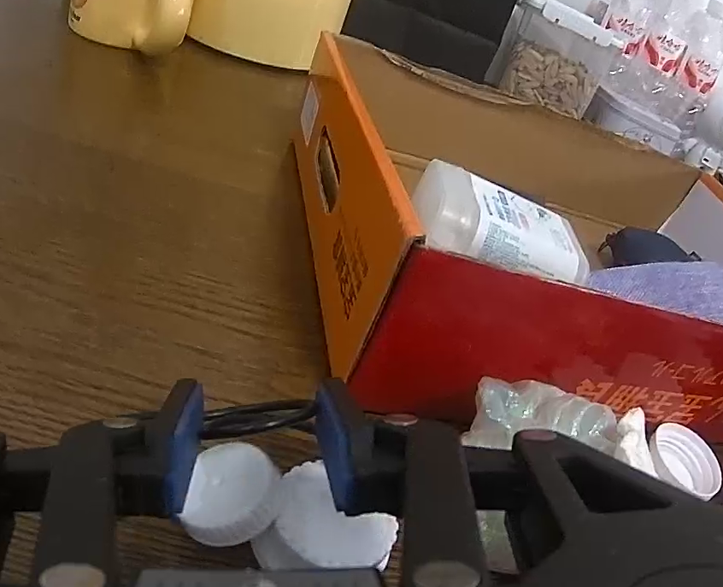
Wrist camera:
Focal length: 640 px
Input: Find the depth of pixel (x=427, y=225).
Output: approximately 28.4 cm
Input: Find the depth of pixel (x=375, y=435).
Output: approximately 11.2 cm
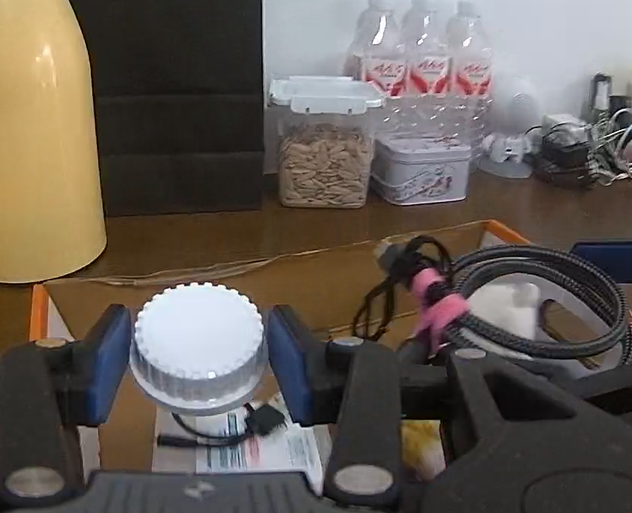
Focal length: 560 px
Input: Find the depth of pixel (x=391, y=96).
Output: approximately 65.4 cm
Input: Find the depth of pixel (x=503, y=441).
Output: approximately 7.3 cm
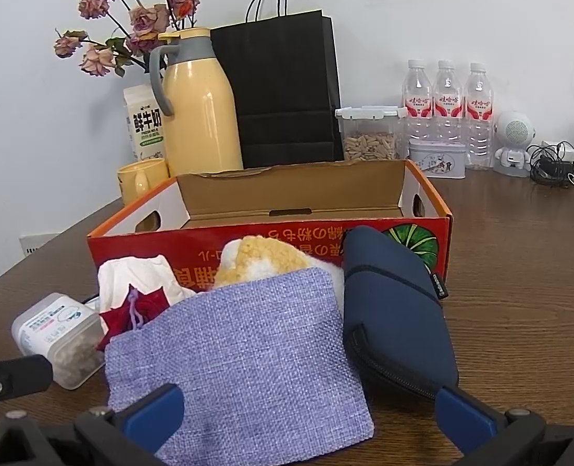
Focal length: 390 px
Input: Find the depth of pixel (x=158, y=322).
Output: approximately 20.3 cm
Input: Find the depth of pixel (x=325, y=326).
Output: approximately 20.0 cm
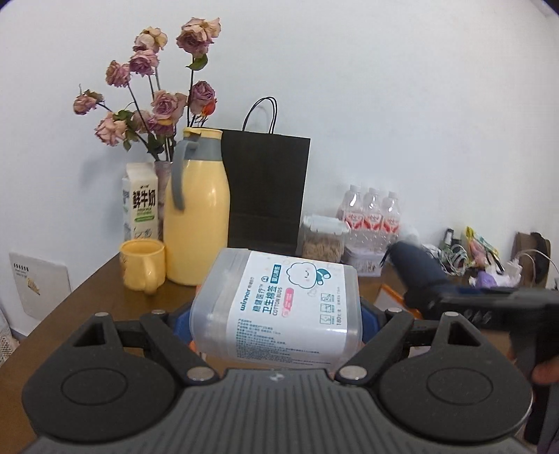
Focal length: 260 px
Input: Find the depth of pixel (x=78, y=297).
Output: approximately 37.5 cm
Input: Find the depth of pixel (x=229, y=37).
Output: approximately 59.0 cm
